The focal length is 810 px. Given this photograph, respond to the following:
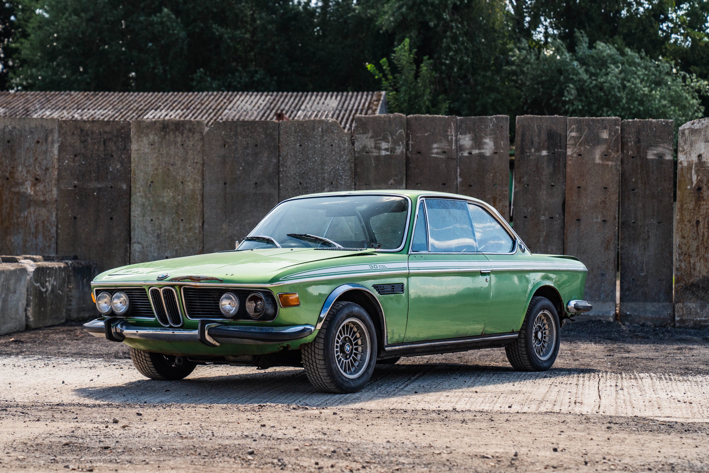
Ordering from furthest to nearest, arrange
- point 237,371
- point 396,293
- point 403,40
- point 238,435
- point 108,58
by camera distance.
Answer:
point 108,58 → point 403,40 → point 237,371 → point 396,293 → point 238,435

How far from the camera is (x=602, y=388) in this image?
248 inches

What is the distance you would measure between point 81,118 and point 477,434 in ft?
72.4

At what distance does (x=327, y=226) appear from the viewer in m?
6.65

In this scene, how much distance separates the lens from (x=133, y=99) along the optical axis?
87.4 feet

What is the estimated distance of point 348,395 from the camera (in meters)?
5.77

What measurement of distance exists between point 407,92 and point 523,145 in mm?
18606

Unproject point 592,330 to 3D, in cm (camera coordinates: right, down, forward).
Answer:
(305, 120, 1038)

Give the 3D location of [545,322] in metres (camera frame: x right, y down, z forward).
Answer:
(1.80, 0.82, 7.67)

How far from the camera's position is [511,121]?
3133cm

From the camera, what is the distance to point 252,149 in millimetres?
11078

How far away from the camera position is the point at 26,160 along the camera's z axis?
11.3 meters

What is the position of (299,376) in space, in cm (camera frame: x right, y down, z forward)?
(-47, 121, 702)

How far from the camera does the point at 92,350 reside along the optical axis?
8.71m

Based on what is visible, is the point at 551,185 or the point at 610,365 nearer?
the point at 610,365

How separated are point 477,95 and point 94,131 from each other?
22.5 meters

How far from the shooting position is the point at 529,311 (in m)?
7.44

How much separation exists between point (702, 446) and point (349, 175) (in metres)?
7.26

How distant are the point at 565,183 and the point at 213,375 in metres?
5.74

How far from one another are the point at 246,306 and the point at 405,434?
5.31 feet

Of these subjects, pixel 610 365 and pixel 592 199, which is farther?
pixel 592 199

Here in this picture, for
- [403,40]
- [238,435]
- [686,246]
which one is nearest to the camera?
[238,435]
